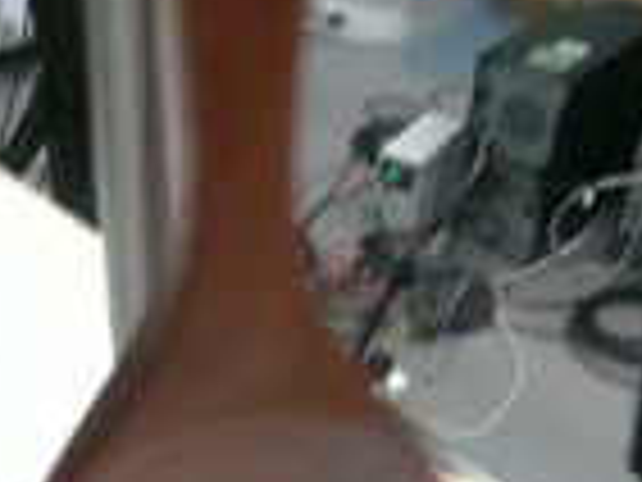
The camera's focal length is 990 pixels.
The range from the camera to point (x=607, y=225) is 178.2 centimeters.
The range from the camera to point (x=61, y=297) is 58.5 centimeters.
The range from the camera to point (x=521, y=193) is 174.3 centimeters.
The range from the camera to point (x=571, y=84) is 161.2 centimeters.
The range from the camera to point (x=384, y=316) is 163.7 centimeters.
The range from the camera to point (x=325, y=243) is 183.0 centimeters.
